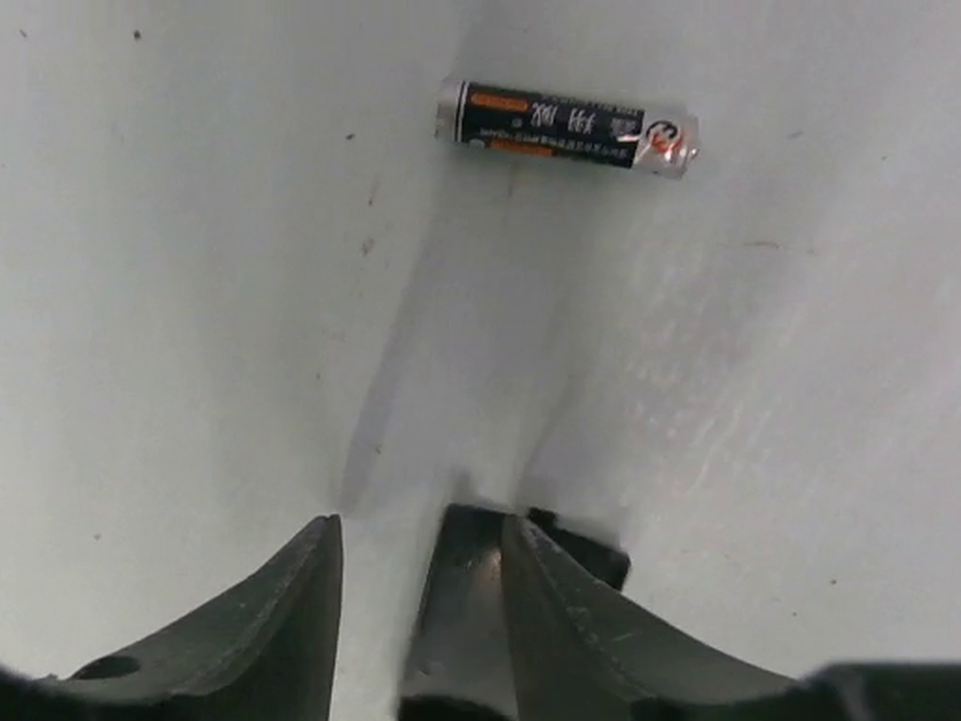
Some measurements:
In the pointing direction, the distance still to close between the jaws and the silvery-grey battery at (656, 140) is 0.03 meters.
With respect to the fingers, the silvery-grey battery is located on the right.
